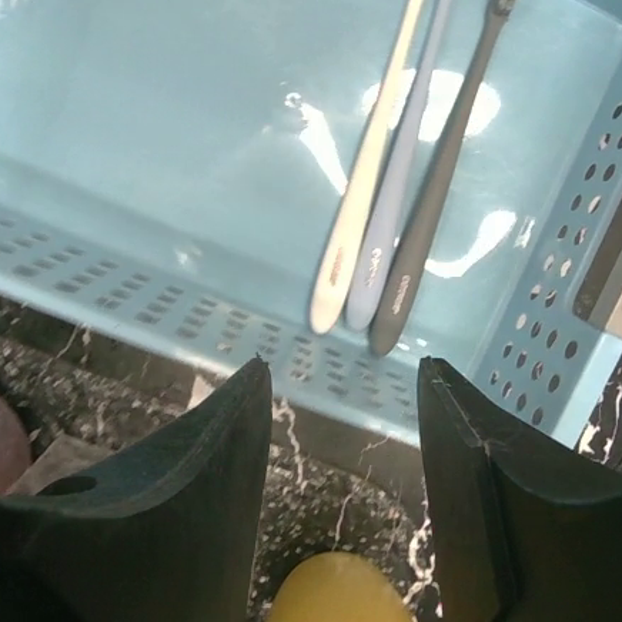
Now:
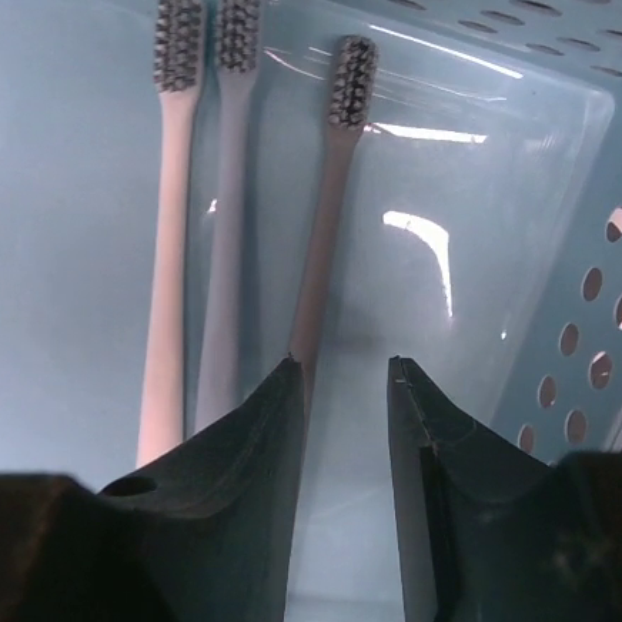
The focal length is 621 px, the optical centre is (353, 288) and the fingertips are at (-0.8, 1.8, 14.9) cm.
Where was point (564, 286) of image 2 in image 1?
[595, 137]
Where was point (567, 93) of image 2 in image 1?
[608, 23]
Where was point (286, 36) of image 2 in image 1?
out of view
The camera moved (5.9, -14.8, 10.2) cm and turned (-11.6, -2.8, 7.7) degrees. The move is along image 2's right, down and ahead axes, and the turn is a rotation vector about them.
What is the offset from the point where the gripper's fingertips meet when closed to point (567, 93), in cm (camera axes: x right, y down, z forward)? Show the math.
Match in image 1: (608, 23)
Lens distortion: small
Without the rotation = (608, 23) rotated by (11.6, 2.8, -7.7) degrees = (626, -191)
Parallax in y = -191 − 93 = -284 px
Pixels from centre = -191 − 288 = -479 px
Depth = (focal length × move down − pixels from centre × move ahead) ÷ parallax = (621 × (-14.8) − (-479) × 10.2) ÷ (-284) = (-9190.8 − (-4885.8)) ÷ (-284) = -4305 ÷ (-284) = 15.2 cm
Right of the camera = (x − centre x) × depth ÷ focal length = (567 − 353) × 15.2 ÷ 621 = 5.2 cm
Down from the camera = (y − centre y) × depth ÷ focal length = (93 − 288) × 15.2 ÷ 621 = -4.8 cm
Offset = (right, down, depth) − fingertips = (5.2, -4.8, 15.2) − (-0.8, 1.8, 14.9) = (6.0, -6.6, 0.3) cm
Between the fingers? no
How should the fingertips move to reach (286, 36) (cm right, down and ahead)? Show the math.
Match in image 1: out of view, so can't triangulate
Depth by eye ≈ 13.7 cm
Right of the camera = (x − centre x) × depth ÷ focal length = (286 − 353) × 13.7 ÷ 621 = -1.5 cm
Down from the camera = (y − centre y) × depth ÷ focal length = (36 − 288) × 13.7 ÷ 621 = -5.6 cm
Offset = (right, down, depth) − fingertips = (-1.5, -5.6, 13.7) − (-0.8, 1.8, 14.9) = (-0.7, -7.4, -1.2) cm
Between the fingers? no
